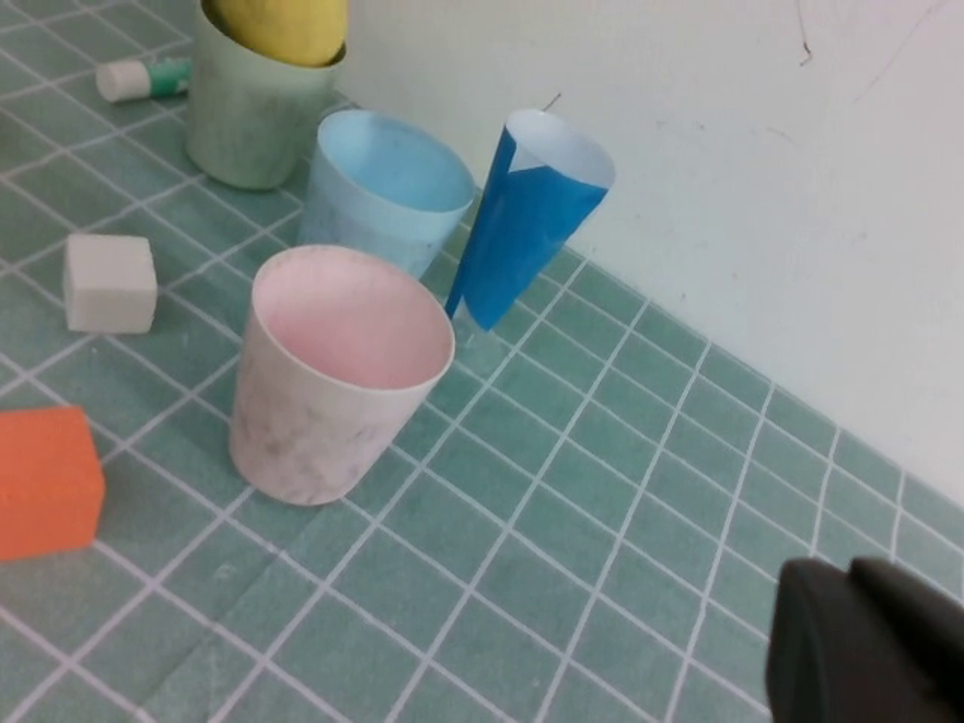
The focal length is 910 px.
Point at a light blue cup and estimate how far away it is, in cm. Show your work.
Location: (386, 217)
Edge pixels: (311, 170), (463, 215)
Apparent size = √((463 - 311)² + (215 - 170)²) = 159 px
True size ≈ 7.0 cm
Depth = focal length · true size / apparent size = 910 · 7.0 / 159 = 40.1 cm
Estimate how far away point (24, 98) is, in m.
0.473
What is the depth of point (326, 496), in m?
0.363
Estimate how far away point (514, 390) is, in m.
0.479
